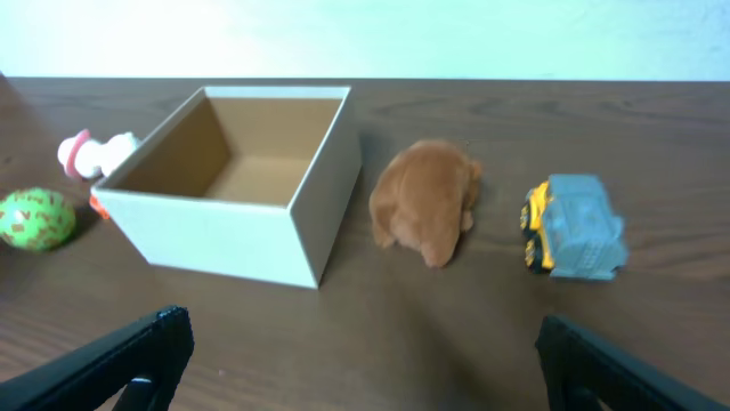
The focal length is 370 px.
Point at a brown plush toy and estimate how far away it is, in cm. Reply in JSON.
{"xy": [427, 188], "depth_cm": 31.0}
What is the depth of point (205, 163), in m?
0.45
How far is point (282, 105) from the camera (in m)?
0.42
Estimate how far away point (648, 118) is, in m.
0.46
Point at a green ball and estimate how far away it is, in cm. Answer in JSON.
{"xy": [37, 211], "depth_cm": 37.9}
